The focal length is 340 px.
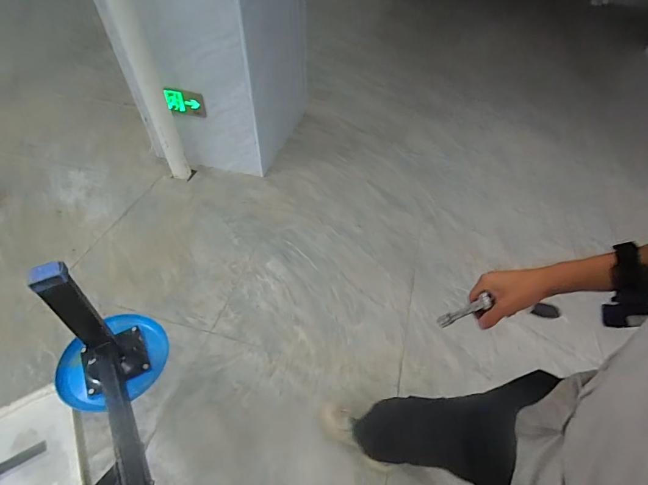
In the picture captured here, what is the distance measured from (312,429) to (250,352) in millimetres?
374

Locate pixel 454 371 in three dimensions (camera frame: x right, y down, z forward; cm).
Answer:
(52.1, 51.4, 137.0)

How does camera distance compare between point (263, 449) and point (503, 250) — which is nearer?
point (263, 449)

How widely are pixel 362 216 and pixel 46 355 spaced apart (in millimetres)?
1549

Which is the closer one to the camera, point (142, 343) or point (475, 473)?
point (475, 473)

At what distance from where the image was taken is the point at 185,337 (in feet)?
4.606

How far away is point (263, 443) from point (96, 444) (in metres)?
0.566

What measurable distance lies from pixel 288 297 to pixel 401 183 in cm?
107.2

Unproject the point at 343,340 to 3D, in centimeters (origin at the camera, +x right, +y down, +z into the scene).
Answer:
(8.0, 39.6, 139.3)

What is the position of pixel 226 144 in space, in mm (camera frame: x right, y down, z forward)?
(-571, -578, 2019)

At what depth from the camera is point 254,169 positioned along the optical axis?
210.8 centimetres

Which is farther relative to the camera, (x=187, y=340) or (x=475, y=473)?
(x=187, y=340)

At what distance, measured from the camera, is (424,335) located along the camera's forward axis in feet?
4.715

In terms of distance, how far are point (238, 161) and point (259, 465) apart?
5.181 ft

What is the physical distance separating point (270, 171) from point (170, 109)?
0.637 meters

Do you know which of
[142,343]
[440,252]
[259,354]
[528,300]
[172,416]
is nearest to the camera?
[528,300]

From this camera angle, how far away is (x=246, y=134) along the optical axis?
1968 mm

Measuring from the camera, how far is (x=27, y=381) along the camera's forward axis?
1.263 m

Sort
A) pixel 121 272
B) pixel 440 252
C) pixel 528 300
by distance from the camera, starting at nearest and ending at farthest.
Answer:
pixel 528 300 < pixel 121 272 < pixel 440 252

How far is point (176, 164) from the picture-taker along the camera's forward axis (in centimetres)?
207.1

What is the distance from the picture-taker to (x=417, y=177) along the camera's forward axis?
2.178 metres

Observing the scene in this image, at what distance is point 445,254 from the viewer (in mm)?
1776

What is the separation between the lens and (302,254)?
1707 millimetres
